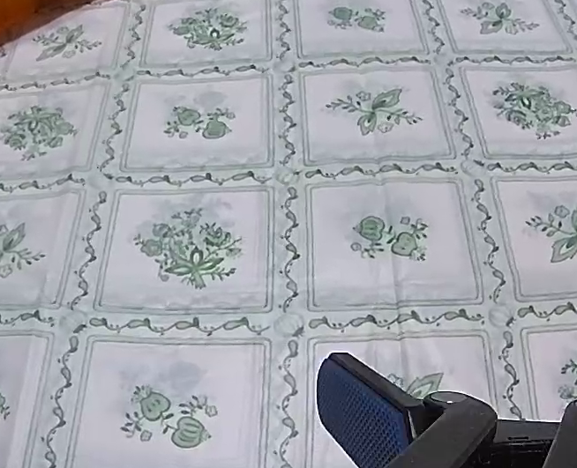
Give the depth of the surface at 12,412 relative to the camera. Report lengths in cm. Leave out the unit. 27.2
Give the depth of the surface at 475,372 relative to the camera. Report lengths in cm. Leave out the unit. 27.9
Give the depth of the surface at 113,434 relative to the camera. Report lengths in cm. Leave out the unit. 26.7
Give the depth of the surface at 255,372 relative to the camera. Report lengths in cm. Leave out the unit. 28.4
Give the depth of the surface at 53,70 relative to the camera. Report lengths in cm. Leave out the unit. 40.9
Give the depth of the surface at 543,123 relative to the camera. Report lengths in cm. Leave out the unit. 36.2
